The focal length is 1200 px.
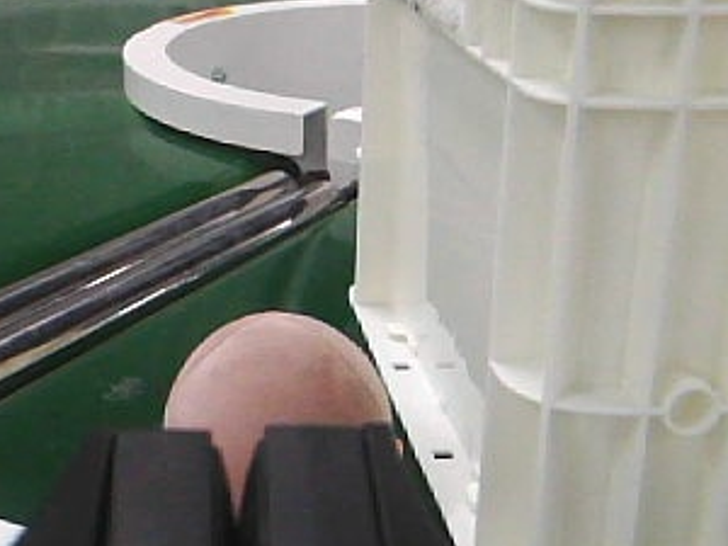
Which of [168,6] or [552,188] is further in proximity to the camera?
[168,6]

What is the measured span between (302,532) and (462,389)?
39.5 cm

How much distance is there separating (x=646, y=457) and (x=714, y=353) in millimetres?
35

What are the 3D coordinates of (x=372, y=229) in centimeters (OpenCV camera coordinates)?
(0.4, -2.1, 57.3)

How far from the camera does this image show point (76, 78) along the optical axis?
1.102m

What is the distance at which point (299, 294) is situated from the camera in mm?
644

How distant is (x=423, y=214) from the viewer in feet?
1.795

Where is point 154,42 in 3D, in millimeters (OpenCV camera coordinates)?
(-202, -223, 1134)

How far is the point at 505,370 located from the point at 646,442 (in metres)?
0.042

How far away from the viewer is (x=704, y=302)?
0.343 meters

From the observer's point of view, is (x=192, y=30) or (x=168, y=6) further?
(x=168, y=6)

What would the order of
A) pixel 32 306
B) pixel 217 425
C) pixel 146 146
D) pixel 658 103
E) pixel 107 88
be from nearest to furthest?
1. pixel 658 103
2. pixel 217 425
3. pixel 32 306
4. pixel 146 146
5. pixel 107 88

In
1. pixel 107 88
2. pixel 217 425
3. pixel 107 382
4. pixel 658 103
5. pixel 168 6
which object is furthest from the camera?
pixel 168 6

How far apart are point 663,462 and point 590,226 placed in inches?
2.87

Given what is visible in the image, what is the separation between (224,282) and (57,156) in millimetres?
258

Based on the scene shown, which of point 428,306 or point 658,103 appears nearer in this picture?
point 658,103

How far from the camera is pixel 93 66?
116.3 centimetres

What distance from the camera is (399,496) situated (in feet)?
0.343

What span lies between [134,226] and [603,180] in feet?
1.451

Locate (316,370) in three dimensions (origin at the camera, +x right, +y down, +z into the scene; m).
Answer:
(-0.016, 0.031, 0.391)

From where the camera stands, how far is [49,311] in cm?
59.5

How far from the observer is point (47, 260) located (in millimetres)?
660

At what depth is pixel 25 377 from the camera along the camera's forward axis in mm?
539
